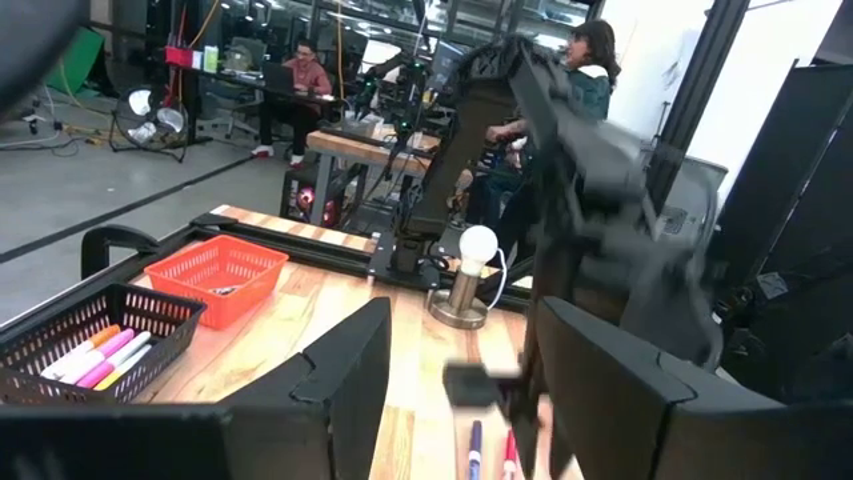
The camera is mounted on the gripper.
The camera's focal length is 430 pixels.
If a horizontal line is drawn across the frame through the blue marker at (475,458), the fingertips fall above it.
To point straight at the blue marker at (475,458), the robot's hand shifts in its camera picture down.
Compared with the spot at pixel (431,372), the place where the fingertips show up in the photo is higher.
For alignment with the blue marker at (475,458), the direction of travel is right.
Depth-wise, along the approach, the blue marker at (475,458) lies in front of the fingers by 22.8 cm.
